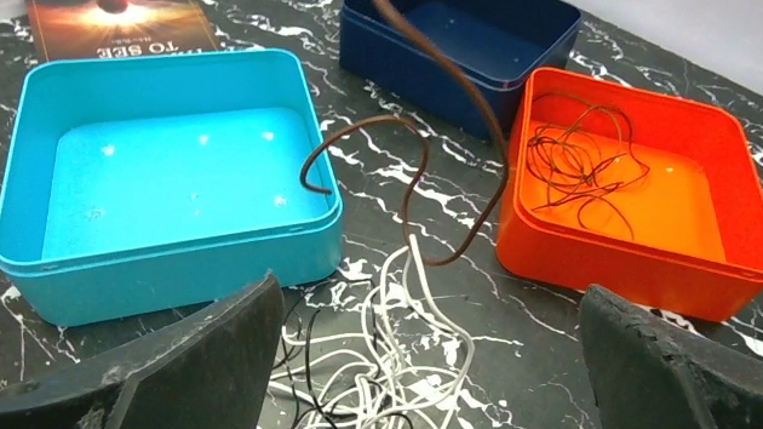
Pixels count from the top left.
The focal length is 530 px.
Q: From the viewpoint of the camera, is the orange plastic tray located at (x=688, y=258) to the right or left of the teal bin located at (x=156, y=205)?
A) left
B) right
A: B)
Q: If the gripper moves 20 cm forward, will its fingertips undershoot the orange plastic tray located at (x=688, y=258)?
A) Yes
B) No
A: B)
